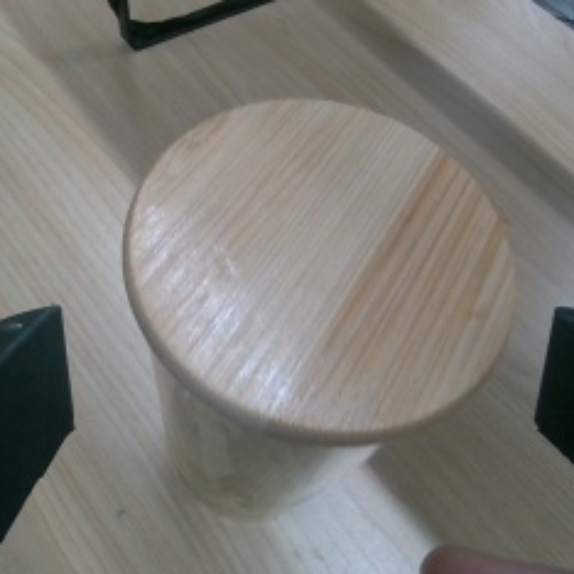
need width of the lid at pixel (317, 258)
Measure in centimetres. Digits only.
7
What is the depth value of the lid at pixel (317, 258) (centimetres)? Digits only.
10
